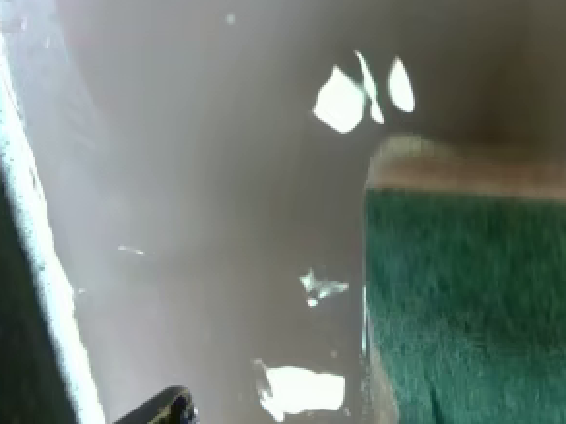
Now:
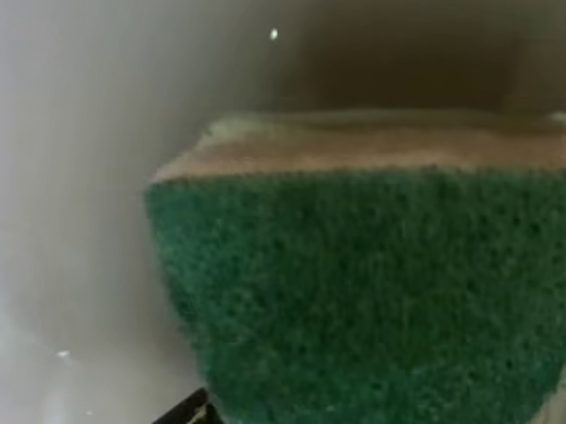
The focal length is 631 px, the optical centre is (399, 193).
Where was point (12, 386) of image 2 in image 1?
[191, 321]
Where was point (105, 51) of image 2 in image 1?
[318, 70]
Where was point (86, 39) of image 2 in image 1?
[304, 59]
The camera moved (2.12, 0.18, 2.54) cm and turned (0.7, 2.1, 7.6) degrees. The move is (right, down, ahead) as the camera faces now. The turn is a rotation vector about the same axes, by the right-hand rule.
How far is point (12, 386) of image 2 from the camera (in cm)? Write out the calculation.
Match in image 1: (191, 321)
Lens distortion: small
Without the rotation = (191, 321) rotated by (-0.7, -2.1, -7.6) degrees = (184, 359)
Shift in x = 184 - 12 = 172 px
Pixels from centre = 184 - 399 = -215 px
Depth = (focal length · move right - pixels from centre · move ahead) / shift = (631 · 2.12 - (-215) · 2.54) / 172 = (1337.72 - (-546.1)) / 172 = 1883.82 / 172 = 11.0 cm
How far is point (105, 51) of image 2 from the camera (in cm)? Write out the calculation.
Match in image 1: (318, 70)
Lens distortion: small
Without the rotation = (318, 70) rotated by (-0.7, -2.1, -7.6) degrees = (279, 91)
Shift in x = 279 - 105 = 174 px
Pixels from centre = 279 - 399 = -120 px
Depth = (focal length · move right - pixels from centre · move ahead) / shift = (631 · 2.12 - (-120) · 2.54) / 174 = (1337.72 - (-304.8)) / 174 = 1642.52 / 174 = 9.4 cm
